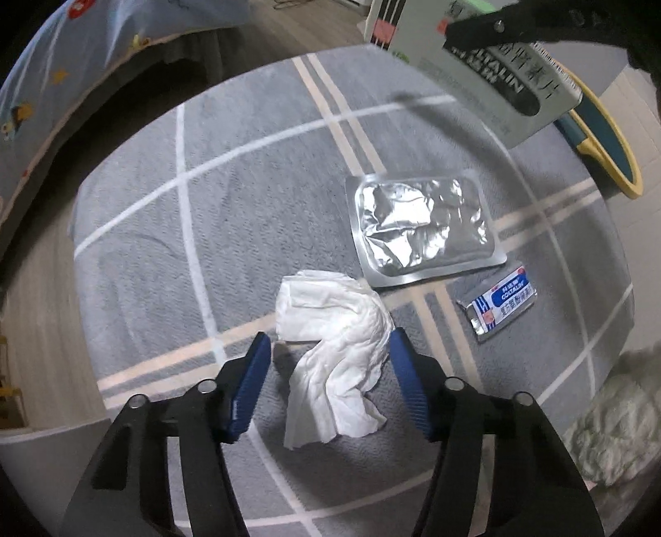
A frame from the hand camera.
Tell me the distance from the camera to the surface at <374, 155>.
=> 15 cm
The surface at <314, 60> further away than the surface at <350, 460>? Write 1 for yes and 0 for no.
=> 1
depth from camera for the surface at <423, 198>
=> 15 cm
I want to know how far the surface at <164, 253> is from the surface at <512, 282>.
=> 22 cm
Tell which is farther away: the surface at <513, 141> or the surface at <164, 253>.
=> the surface at <164, 253>
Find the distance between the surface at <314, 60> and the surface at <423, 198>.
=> 17 cm
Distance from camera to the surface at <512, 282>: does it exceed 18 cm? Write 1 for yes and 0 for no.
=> 0
